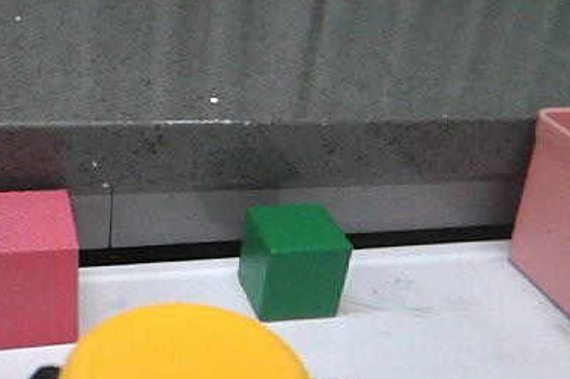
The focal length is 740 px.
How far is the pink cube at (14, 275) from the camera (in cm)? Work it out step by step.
Actual size ~ 8.2 cm
Endpoints: (12, 193), (16, 346)
Size in the image = sqrt((16 - 12)**2 + (346 - 193)**2) = 153 px
Depth = focal length * actual size / size in the image = 740 * 8.2 / 153 = 39.7 cm
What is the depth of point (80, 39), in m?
0.519
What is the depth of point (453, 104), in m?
0.475
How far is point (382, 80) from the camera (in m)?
0.502
